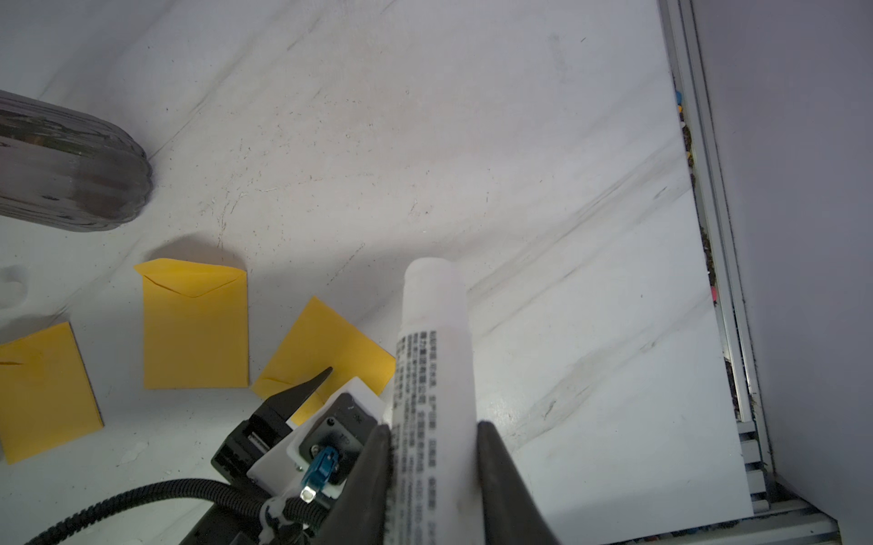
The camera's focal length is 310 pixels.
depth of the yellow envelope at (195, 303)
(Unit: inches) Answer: approximately 12.4 in
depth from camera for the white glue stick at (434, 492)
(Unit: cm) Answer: approximately 6.9 cm
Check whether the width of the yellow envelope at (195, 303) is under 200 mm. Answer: yes
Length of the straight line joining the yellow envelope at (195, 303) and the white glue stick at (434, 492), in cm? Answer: approximately 34.6 cm
